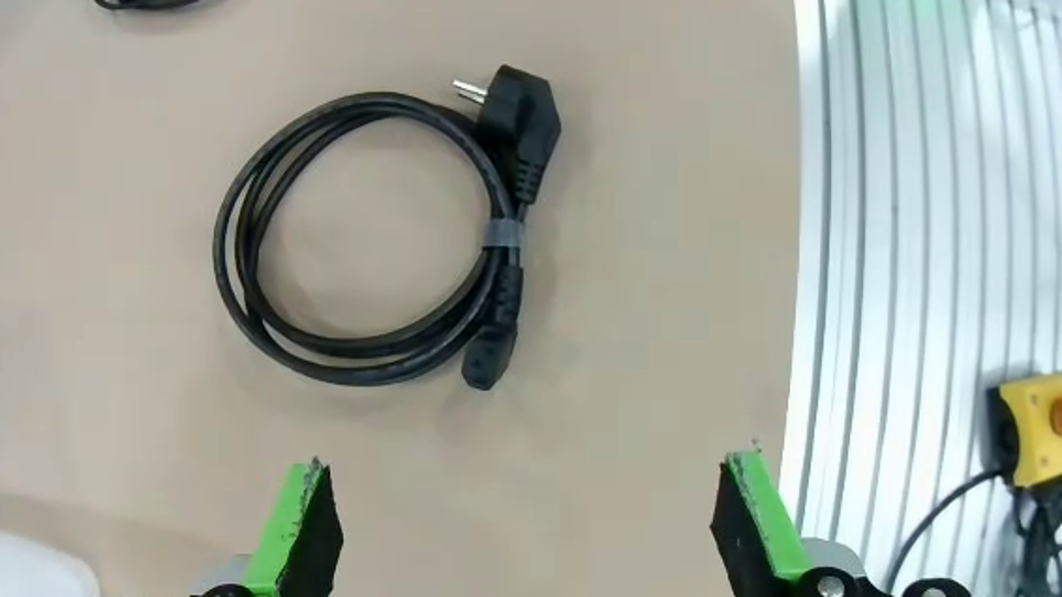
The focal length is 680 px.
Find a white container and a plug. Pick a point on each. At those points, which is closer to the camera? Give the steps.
White container: pixel (6, 592), depth ≈ 24.9 cm
Plug: pixel (518, 124), depth ≈ 30.7 cm
Compare the depths: 24.9 < 30.7
Closer to the camera: white container
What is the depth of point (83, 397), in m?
0.342
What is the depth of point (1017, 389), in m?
0.421
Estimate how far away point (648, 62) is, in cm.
33.1
